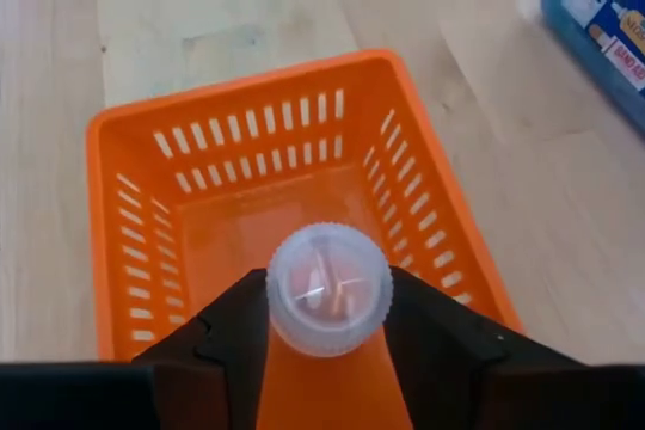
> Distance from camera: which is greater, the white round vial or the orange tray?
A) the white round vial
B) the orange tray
B)
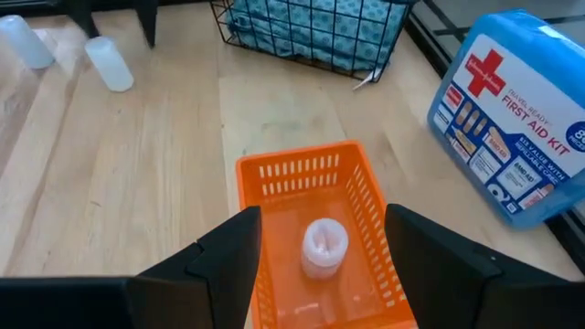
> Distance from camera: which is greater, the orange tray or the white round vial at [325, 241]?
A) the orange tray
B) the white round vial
A)
